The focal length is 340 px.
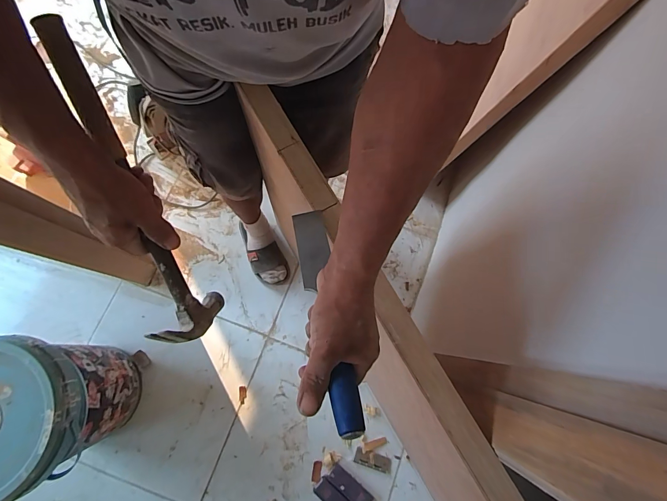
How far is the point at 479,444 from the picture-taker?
37.2 centimetres

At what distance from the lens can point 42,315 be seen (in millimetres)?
1066

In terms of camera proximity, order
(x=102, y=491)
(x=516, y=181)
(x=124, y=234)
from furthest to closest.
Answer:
(x=102, y=491) > (x=516, y=181) > (x=124, y=234)

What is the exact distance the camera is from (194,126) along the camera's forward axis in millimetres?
498

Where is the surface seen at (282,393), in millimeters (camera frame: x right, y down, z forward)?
(-156, 436, 1036)

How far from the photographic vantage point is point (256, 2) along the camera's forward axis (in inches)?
9.11

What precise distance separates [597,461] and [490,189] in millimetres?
651

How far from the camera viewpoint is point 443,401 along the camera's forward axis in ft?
1.254

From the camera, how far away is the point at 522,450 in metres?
0.329

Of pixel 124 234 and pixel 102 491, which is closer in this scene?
pixel 124 234

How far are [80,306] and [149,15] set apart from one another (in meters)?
1.117

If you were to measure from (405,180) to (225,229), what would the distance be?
3.210 ft

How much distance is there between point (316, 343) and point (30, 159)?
4.247 ft

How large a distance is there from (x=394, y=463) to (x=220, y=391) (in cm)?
56.6

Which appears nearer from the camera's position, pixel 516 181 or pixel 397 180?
pixel 397 180

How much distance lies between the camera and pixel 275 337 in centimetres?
107.3

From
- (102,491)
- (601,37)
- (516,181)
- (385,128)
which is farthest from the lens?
(102,491)

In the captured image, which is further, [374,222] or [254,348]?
[254,348]

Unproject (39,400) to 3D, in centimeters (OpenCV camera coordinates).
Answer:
(-57.4, 29.3, 66.2)

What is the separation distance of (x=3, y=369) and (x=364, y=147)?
861 mm

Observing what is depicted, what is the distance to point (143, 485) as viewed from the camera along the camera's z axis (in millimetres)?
977

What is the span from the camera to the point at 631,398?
24.9cm

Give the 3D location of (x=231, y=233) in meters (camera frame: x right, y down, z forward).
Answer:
(-0.342, -0.058, 1.137)
